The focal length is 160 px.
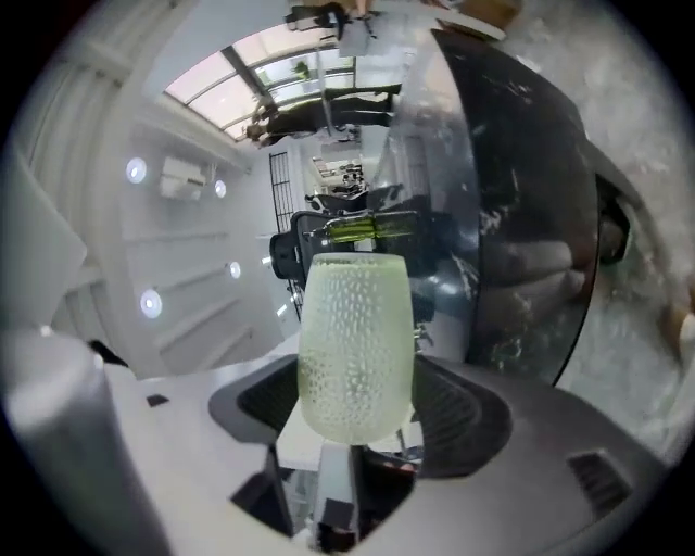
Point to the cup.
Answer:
(355, 342)

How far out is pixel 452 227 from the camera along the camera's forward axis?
0.087m

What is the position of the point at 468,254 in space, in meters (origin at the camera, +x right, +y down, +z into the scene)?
(0.064, -0.011, 0.077)

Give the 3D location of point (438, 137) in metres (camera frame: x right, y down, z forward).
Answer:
(0.054, -0.085, 0.075)

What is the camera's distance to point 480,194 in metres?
0.059

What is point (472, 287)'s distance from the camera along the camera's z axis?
7.8 centimetres

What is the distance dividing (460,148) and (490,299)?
0.080m

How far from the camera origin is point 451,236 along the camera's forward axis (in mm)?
90

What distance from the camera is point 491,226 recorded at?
6.1 centimetres

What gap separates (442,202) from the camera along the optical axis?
0.091 m

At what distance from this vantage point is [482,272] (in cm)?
6.9

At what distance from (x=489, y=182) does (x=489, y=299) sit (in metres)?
0.058

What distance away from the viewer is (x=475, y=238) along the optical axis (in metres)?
0.070
